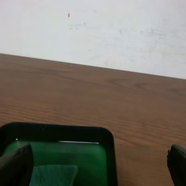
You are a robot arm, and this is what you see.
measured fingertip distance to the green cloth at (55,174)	0.158m
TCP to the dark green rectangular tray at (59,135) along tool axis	0.159m
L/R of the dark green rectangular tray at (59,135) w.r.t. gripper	left
